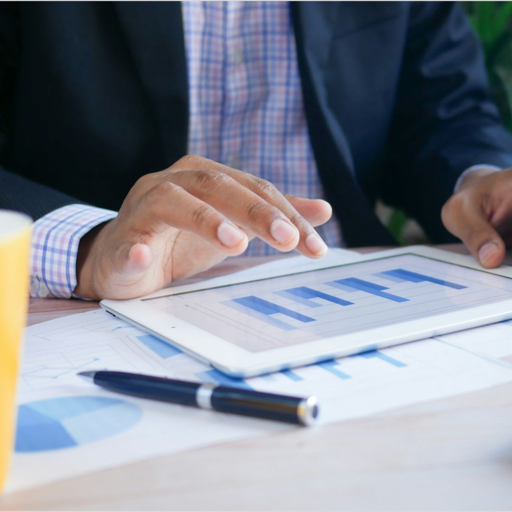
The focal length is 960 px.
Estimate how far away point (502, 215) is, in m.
0.77
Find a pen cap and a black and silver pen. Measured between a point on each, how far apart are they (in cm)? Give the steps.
Pen cap: pixel (265, 404), depth ≈ 44.3 cm
Black and silver pen: pixel (210, 396), depth ≈ 45.4 cm
Gap in the image plane ≈ 2.7 cm
Depth gap = 45.4 − 44.3 = 1.1 cm
Distance = √(gap in the image plane² + depth gap²) = √(2.7² + 1.1²) = 2.9 cm
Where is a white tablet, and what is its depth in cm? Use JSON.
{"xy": [340, 306], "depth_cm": 60.6}
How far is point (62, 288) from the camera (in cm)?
67.4
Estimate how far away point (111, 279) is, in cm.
63.9
